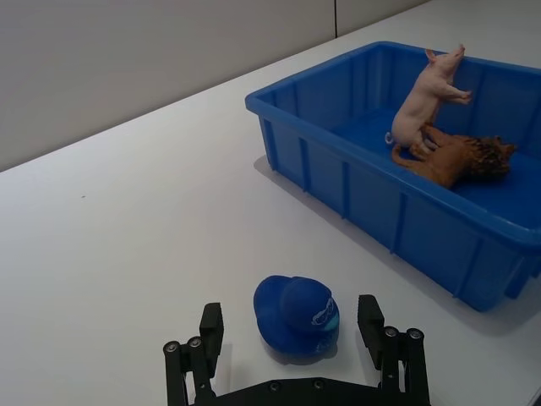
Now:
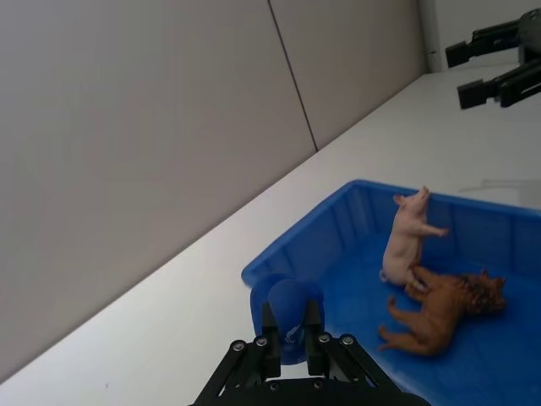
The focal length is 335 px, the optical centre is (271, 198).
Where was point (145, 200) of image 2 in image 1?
[146, 28]
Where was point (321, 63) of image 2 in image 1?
out of view
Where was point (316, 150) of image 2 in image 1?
[335, 36]
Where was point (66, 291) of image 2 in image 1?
[46, 105]
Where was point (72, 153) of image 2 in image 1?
out of view
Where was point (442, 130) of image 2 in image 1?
[476, 36]
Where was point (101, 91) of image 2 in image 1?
out of view
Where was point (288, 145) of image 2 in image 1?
[309, 18]
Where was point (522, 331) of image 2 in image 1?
[517, 196]
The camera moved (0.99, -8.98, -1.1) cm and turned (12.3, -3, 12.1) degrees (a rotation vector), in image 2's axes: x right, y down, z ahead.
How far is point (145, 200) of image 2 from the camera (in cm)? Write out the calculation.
Same point in image 1: (146, 28)
Lens distortion: small
Without the rotation = (146, 28) rotated by (-12.3, 3, -12.1) degrees = (151, 137)
Shift in y = 137 - 200 = -63 px
Pixels from centre = 137 - 198 = -61 px
Depth = (focal length × move down - pixels from centre × move ahead) / shift = (335 × (-8.98) - (-61) × (-1.1)) / (-63) = (-3008.3 - 67.1) / (-63) = -3075.4 / (-63) = 48.8 cm
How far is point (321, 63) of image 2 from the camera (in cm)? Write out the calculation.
Same point in image 1: out of view, so can't triangulate
Depth ≈ 64.2 cm
